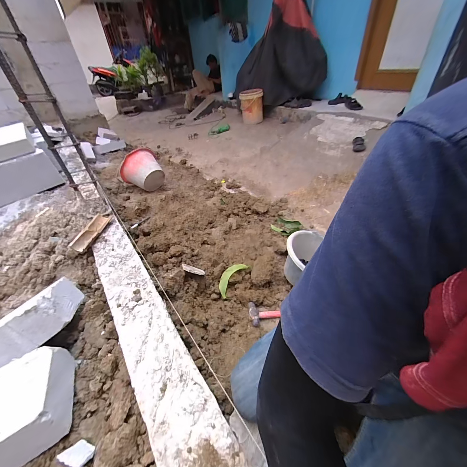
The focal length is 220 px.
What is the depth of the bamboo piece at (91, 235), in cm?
84.1
